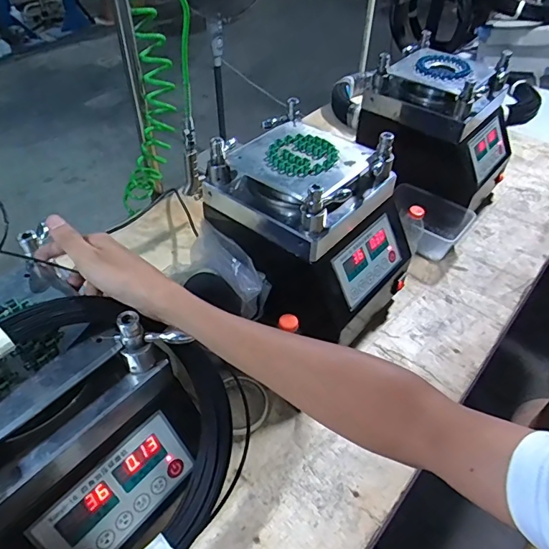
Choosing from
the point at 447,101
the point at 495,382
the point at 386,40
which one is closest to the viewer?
the point at 447,101

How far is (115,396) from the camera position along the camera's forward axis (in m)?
0.412

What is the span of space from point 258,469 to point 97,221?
1.792m

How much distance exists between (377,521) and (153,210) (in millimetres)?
750

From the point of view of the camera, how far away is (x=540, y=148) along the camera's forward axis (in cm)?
116.8

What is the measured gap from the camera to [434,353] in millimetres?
735

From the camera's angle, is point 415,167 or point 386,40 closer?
point 415,167

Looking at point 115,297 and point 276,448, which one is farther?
point 276,448

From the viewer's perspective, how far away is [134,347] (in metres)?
0.411

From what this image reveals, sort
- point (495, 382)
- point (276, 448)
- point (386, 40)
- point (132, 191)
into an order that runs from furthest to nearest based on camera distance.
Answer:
1. point (386, 40)
2. point (495, 382)
3. point (132, 191)
4. point (276, 448)

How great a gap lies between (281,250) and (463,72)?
0.550 meters

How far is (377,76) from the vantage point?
2.875 feet

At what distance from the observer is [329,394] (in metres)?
0.376

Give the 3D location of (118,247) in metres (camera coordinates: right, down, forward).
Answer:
(-0.150, -0.026, 0.420)

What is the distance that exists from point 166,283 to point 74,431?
0.507 ft

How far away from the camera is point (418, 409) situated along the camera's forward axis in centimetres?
35.0

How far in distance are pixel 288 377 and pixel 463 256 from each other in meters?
0.641

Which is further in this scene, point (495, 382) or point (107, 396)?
point (495, 382)

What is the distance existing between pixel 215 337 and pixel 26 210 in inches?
80.62

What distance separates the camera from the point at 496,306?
80.8cm

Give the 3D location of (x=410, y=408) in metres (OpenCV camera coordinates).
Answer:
(0.109, 0.108, 0.352)

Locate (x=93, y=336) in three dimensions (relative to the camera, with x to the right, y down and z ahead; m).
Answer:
(-0.171, 0.059, 0.412)

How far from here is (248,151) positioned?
0.657 meters
